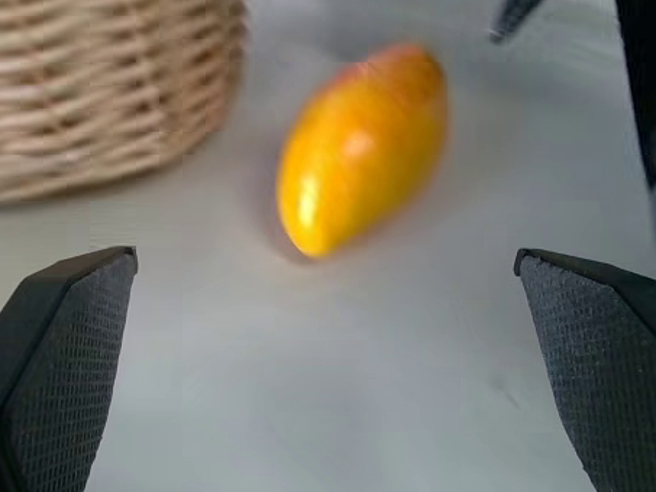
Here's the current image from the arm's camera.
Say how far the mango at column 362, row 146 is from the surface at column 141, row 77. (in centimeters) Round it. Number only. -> 8
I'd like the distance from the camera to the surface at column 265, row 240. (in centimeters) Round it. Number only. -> 22
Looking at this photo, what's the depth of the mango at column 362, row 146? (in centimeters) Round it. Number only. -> 20
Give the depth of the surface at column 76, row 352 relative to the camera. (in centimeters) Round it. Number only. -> 7
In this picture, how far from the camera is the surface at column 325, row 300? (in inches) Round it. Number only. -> 8
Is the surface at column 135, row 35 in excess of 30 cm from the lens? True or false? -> False.
